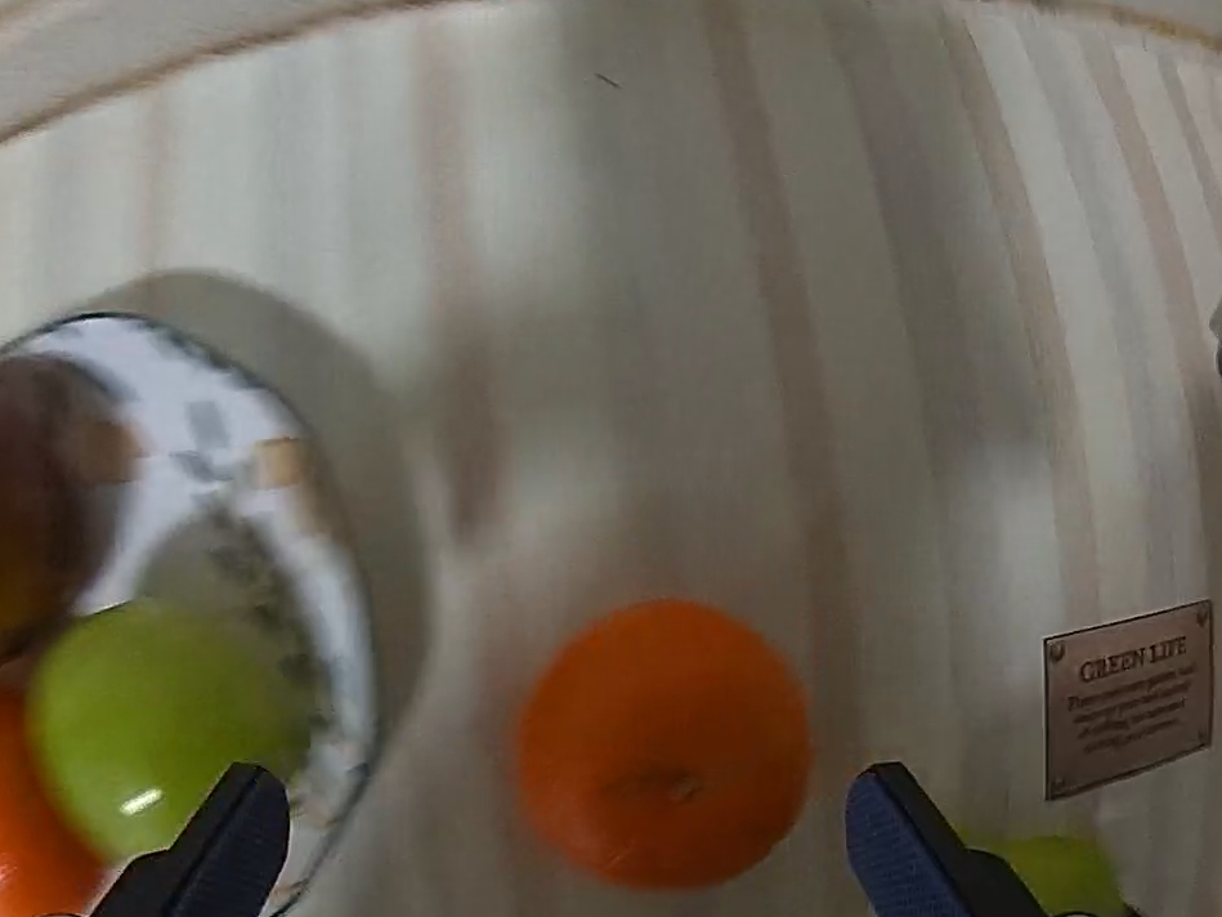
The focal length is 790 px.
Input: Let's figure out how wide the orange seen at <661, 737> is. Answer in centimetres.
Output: 5.9
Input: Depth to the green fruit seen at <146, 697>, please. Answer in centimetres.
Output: 13.3
